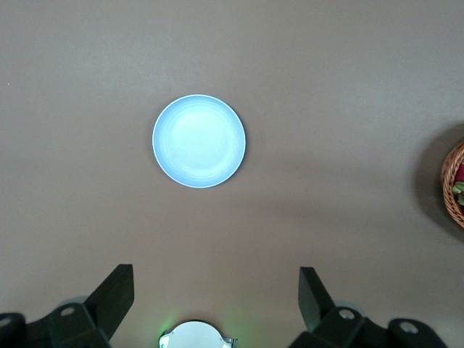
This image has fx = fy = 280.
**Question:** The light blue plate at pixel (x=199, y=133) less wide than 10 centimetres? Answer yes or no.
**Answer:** No.

